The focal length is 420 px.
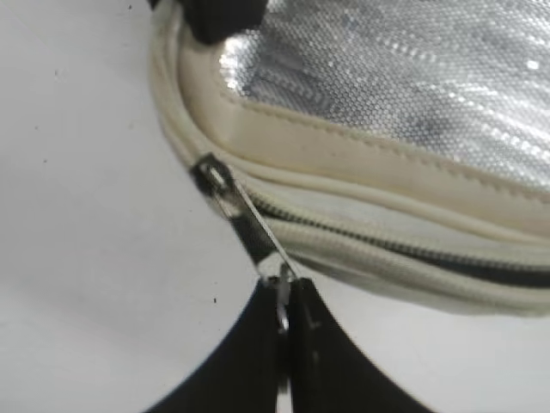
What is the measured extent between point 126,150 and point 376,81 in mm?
185

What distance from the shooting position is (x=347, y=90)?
103mm

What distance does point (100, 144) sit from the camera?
0.825ft

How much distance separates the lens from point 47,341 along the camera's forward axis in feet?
0.783

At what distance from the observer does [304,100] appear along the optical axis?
0.104 metres

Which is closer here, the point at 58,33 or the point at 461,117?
the point at 461,117

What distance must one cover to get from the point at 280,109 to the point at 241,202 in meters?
0.025

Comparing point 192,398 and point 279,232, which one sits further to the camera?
point 279,232

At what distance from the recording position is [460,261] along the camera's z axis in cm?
9.4

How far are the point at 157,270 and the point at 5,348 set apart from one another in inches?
3.75

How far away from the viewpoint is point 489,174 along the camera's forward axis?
0.098 meters

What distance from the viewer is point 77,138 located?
253 mm

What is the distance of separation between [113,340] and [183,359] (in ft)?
0.135

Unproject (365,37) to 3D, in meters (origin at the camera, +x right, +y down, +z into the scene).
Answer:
(0.022, -0.038, 0.105)

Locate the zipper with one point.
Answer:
(250, 225)

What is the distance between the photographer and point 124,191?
24.7 centimetres

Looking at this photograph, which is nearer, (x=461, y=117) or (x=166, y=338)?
(x=461, y=117)

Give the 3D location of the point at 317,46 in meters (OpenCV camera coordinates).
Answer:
(0.011, -0.036, 0.106)
